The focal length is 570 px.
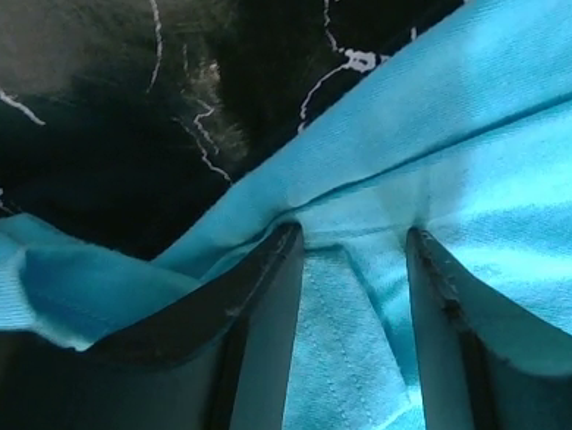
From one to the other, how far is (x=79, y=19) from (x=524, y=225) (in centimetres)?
10.9

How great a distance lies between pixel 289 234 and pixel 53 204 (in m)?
0.060

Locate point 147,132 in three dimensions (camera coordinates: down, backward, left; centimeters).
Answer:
(-1.9, -13.2, 3.1)

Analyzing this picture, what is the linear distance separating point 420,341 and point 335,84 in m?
0.058

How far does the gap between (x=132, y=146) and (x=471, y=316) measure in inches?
3.37

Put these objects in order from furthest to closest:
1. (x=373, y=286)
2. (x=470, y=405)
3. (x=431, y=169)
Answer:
(x=373, y=286)
(x=431, y=169)
(x=470, y=405)

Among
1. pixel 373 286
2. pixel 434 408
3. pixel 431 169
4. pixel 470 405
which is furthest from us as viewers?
pixel 373 286

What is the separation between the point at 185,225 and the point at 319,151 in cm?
4.5

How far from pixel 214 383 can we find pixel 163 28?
0.072m

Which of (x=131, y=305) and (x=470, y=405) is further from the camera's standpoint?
(x=131, y=305)

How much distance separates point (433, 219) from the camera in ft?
0.452

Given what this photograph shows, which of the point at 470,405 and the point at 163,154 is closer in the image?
the point at 470,405

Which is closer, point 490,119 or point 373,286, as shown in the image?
point 490,119

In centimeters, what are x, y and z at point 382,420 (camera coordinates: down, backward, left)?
(5.6, -15.7, -2.6)

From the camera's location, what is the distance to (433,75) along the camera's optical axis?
112mm

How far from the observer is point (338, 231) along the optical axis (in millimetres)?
143

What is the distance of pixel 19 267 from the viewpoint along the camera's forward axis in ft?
0.376

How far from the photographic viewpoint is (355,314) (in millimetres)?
153

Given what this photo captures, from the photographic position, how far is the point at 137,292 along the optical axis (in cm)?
12.8

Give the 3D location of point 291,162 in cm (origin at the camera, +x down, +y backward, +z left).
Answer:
(-1.2, -13.0, -0.1)

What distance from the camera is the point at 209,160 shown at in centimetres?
13.7

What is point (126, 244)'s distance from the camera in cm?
15.9

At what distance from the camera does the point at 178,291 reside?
0.436 feet
